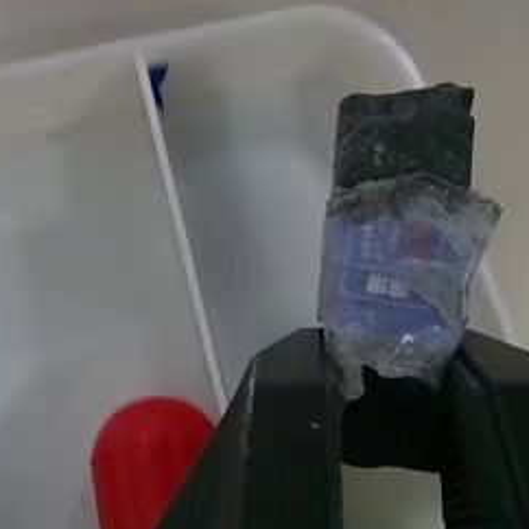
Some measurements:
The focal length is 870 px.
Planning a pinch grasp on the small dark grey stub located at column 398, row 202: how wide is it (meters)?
0.018 m, roughly.

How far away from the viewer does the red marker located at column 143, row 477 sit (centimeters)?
10.5 cm from the camera.

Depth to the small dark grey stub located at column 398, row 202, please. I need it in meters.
It's roughly 0.092 m from the lens.

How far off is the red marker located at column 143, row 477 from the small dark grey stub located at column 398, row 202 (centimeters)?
Around 4.6 cm.

